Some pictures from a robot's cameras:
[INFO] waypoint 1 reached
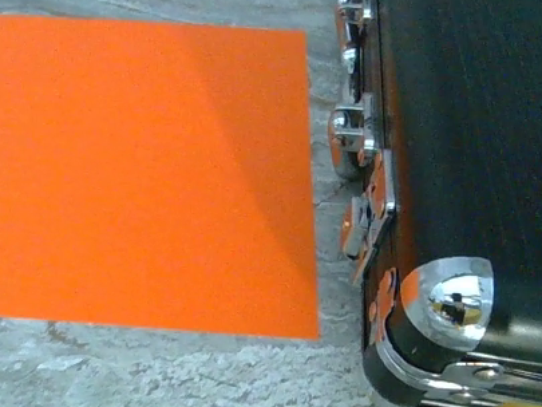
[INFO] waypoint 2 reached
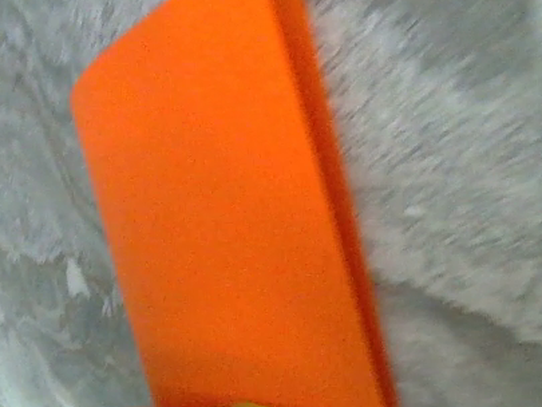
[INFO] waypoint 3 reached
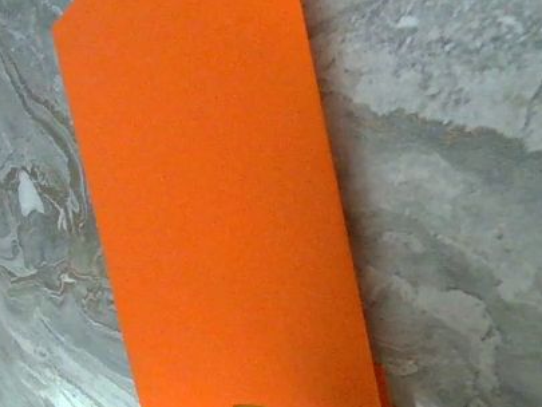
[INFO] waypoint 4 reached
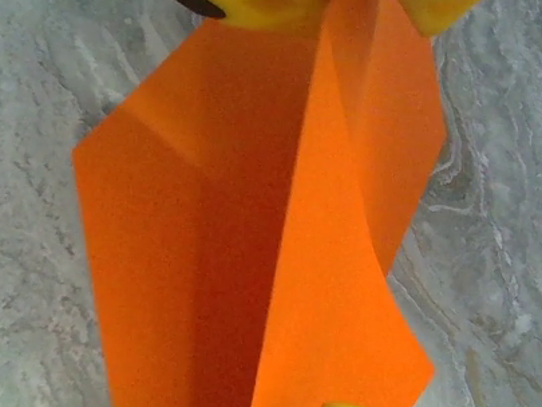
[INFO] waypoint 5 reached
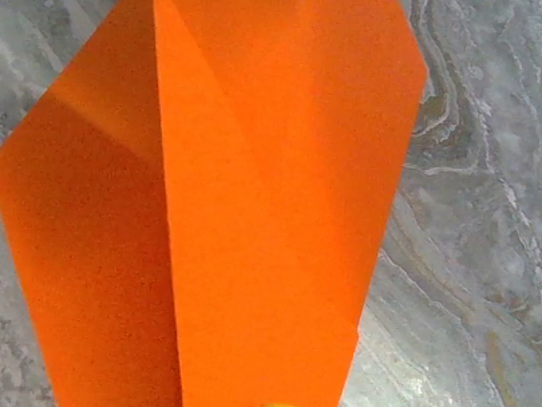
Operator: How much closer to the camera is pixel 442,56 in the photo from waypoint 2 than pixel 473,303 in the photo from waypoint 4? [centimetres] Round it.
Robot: 9 centimetres.
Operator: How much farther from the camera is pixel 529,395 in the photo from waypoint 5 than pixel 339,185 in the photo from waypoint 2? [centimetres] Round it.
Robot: 3 centimetres.
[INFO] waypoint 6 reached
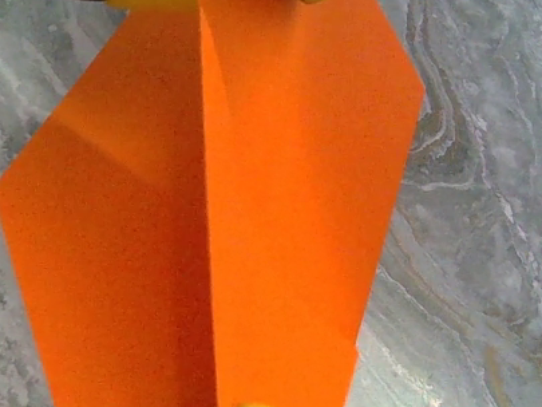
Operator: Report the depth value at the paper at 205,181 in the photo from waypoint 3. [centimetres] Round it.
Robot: ~12 centimetres.
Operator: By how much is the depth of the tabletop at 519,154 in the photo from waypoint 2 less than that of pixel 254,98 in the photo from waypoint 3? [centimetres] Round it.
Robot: 2 centimetres.
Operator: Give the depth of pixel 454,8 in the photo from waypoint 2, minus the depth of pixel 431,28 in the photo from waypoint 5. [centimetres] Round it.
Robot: -11 centimetres.
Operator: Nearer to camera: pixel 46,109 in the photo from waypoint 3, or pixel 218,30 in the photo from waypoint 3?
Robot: Pixel 218,30 in the photo from waypoint 3.
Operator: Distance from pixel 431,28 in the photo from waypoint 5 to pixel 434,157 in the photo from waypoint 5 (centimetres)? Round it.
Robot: ~6 centimetres.
